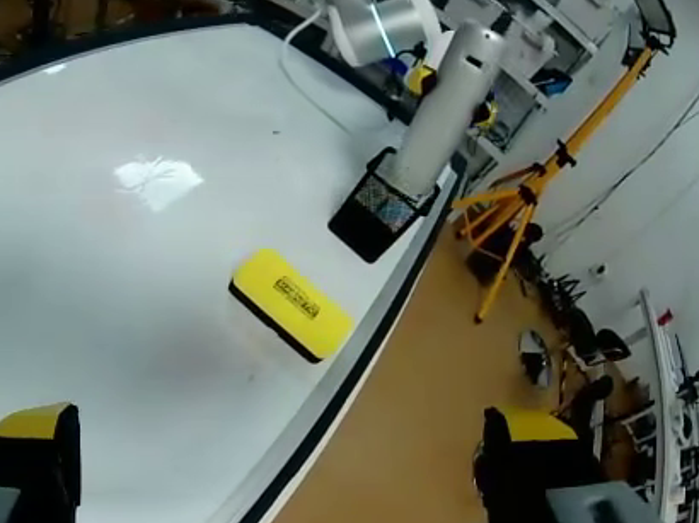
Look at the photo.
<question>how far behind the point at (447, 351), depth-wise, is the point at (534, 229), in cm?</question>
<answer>approximately 37.3 centimeters</answer>
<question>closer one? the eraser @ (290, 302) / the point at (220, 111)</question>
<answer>the eraser @ (290, 302)</answer>
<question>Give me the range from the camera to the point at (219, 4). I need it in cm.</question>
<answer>approximately 187.4 centimeters</answer>
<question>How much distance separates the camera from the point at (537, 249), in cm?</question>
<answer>approximately 247.0 centimeters</answer>
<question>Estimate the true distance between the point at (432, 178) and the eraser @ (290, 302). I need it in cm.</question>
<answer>approximately 18.4 centimeters</answer>
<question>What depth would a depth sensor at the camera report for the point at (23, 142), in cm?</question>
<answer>approximately 25.8 centimeters</answer>
